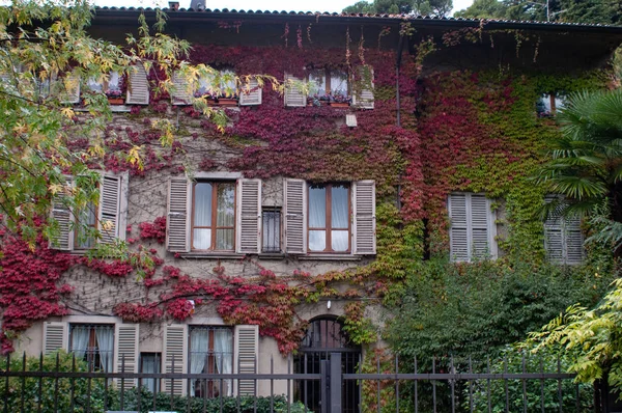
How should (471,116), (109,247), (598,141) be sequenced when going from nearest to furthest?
(109,247) < (598,141) < (471,116)

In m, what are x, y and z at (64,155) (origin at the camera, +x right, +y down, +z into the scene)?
(-2.80, -0.58, 8.95)

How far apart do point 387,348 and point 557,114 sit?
5.86 metres

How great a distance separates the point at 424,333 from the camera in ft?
47.0

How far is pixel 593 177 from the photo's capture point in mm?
14930

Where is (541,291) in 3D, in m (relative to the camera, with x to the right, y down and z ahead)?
(4.10, 1.50, 13.99)

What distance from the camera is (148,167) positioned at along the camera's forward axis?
54.0ft

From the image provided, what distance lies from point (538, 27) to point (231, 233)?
792 cm

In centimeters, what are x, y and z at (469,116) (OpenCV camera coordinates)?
(354, -201, 1761)

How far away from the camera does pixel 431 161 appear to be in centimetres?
1730

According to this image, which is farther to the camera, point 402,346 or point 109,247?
point 402,346

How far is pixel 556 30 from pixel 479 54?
1.80 meters

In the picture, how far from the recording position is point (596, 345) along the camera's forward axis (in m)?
6.35

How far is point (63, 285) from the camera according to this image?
1574cm

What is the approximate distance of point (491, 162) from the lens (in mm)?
17344

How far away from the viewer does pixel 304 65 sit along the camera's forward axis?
1725 centimetres

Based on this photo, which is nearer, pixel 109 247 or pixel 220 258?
pixel 109 247

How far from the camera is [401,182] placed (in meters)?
16.6

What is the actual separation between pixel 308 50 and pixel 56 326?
25.7ft

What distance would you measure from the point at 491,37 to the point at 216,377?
13.0 meters

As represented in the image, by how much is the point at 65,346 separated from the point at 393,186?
24.2ft

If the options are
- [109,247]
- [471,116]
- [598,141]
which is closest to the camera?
[109,247]

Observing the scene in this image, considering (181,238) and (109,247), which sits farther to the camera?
(181,238)
